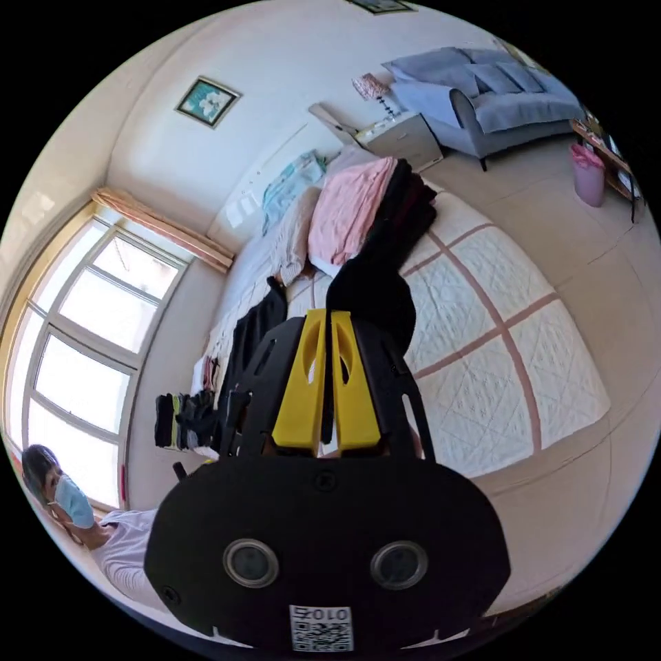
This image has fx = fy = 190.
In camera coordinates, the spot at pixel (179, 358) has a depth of 157.2 cm.
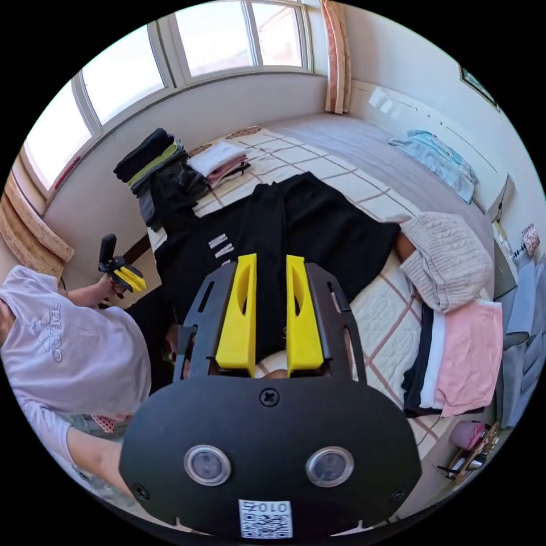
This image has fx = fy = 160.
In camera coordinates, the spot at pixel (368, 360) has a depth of 32.3 cm.
